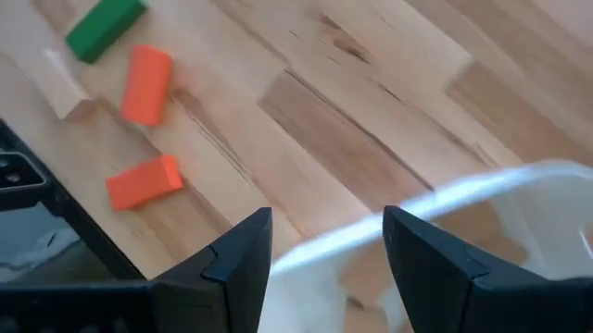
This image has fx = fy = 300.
### What is the distance between the camera and the green block? In cm, please. Number only.
25.6

### Test item: indicate whether the green block is located left or right of the gripper.
left

### Please report the up or down distance, in the wrist camera image, between the gripper's pointing line and the green block. In cm, please. Number only. Count down as positive.
-8.7

